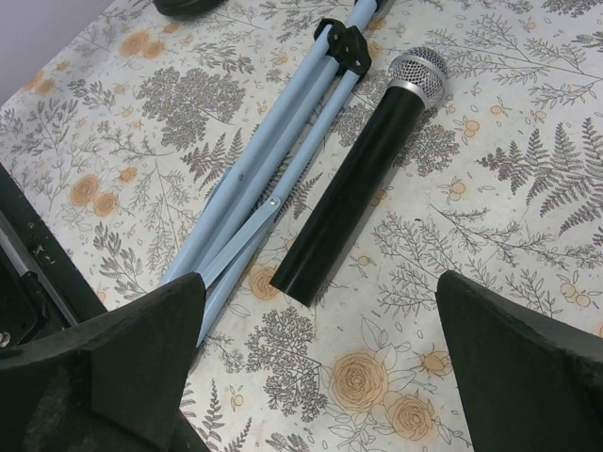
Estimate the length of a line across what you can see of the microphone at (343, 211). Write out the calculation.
True size ≈ 22.1 cm
Endpoints: (296, 298), (433, 51)
Size in pixels = sqrt((433 - 296)^2 + (298 - 51)^2) = 282 px
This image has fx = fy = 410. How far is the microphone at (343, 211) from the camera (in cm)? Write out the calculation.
Distance from the camera = focal length * true size / size in pixels = 410 * 22.1 / 282 = 32.1 cm
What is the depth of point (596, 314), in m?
0.26
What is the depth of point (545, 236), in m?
0.28
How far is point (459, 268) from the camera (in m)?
0.29
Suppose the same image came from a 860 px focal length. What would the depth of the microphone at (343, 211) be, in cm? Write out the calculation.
Distance from the camera = focal length * true size / size in pixels = 860 * 22.1 / 282 = 67.4 cm
